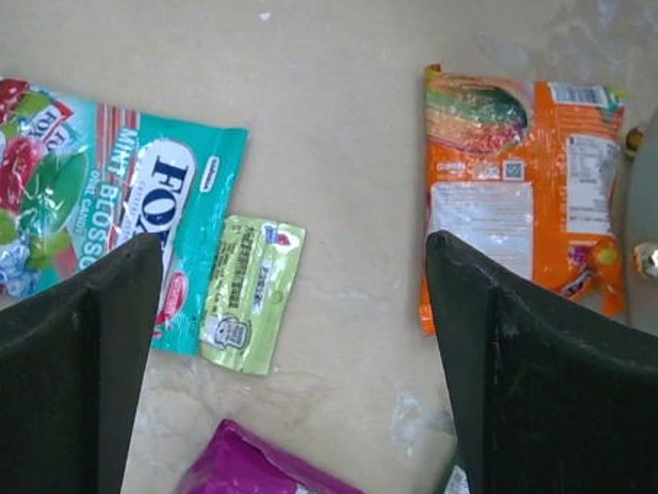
How far must I push the gripper forward so the fingertips line up with the small light-green packet near x=260, y=250? Give it in m. Leave out the unit. 0.102
Compute the lateral displacement of the small light-green packet near x=260, y=250 from the center of the fingertips. Give it in m. Leave out the unit. Positive means right. -0.021
